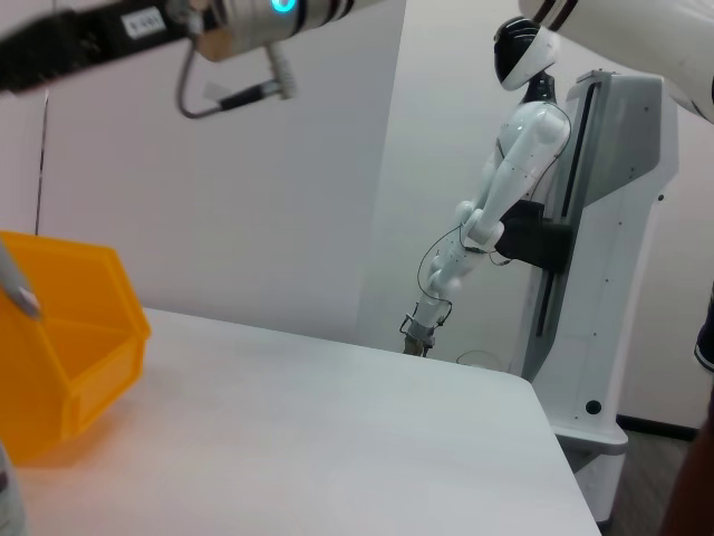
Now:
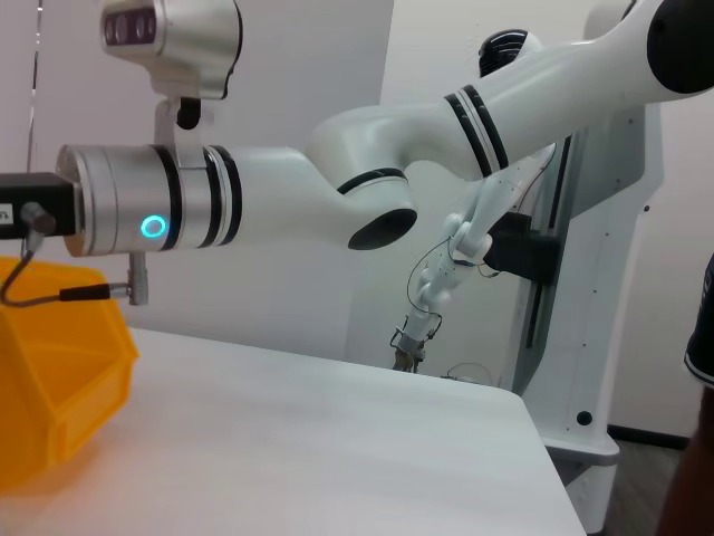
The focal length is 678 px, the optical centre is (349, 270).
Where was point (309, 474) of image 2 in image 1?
[320, 452]
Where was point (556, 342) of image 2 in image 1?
[566, 331]
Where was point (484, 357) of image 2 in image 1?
[494, 346]
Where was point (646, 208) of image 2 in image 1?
[660, 197]
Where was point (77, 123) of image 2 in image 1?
[91, 102]
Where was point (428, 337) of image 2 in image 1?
[438, 324]
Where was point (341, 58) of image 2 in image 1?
[356, 39]
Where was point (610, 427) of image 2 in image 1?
[619, 416]
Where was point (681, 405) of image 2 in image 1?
[690, 397]
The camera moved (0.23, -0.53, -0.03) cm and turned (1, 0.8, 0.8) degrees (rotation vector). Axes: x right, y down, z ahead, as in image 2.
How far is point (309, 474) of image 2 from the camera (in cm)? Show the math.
Match in image 1: (320, 452)
Lens distortion: small
With the camera's turn undone = (320, 452) rotated by (-1, -0.8, -0.8) degrees = (313, 465)
Shift in y = 465 - 474 = -9 px, too small to triangulate
Depth ~ 48.9 cm
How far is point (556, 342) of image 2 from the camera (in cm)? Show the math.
Match in image 1: (566, 331)
Lens distortion: small
With the camera's turn undone = (566, 331) rotated by (-1, -0.8, -0.8) degrees = (557, 340)
Shift in y = 340 - 342 = -2 px, too small to triangulate
Depth ~ 195.5 cm
